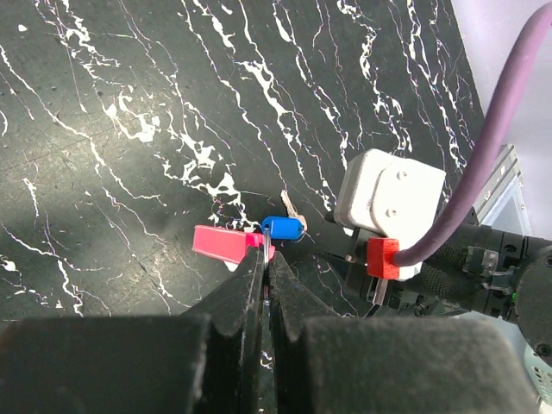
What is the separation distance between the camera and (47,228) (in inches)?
9.39

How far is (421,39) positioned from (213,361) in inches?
22.01

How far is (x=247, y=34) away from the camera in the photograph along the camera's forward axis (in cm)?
32.5

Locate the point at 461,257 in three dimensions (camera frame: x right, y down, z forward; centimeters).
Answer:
(12.0, 3.0, 21.0)

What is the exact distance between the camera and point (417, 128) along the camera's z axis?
0.480 meters

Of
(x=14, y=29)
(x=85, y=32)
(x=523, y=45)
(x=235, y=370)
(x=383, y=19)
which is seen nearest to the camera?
(x=235, y=370)

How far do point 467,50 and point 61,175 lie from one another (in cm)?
61.9

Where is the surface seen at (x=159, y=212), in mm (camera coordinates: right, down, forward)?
(-92, 3, 282)

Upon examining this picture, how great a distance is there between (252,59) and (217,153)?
0.100m

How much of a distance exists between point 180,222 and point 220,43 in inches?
6.62

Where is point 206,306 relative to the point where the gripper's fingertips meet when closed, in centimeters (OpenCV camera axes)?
(-1.3, 0.4, -6.9)

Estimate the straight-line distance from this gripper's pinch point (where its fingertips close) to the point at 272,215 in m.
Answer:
0.196

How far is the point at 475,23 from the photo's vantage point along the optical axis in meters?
0.544

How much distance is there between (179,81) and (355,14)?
25.1cm

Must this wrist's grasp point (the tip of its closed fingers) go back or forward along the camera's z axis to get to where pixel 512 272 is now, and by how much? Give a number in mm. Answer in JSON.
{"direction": "forward", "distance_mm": 45}

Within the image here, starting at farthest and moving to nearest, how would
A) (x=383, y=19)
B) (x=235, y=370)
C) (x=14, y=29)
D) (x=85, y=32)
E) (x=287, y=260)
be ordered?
(x=383, y=19), (x=287, y=260), (x=85, y=32), (x=14, y=29), (x=235, y=370)

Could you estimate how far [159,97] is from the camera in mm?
280

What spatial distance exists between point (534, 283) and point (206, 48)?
0.292 meters

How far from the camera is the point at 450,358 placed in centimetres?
3.1

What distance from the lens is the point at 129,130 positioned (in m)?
0.268

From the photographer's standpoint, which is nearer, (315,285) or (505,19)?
(315,285)

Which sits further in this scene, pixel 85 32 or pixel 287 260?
pixel 287 260

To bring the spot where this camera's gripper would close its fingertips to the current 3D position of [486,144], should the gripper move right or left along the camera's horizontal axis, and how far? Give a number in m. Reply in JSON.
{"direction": "right", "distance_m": 0.068}

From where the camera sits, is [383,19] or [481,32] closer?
[383,19]

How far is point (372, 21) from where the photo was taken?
0.424m

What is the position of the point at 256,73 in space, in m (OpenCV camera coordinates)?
(-0.013, -0.133, 0.332)

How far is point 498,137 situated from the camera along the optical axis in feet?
0.329
